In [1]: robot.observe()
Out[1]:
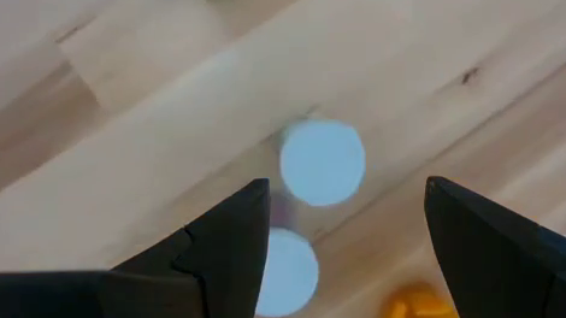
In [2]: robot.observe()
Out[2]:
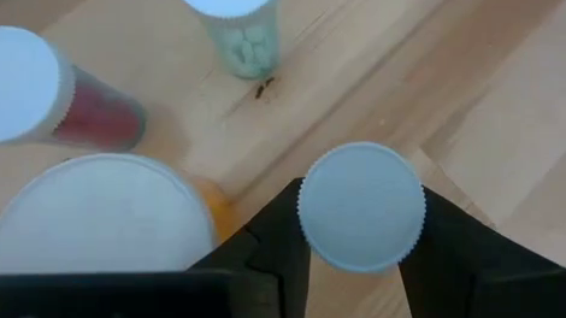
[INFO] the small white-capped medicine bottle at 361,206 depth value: 7.9cm.
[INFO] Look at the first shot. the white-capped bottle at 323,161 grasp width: 2.5cm.
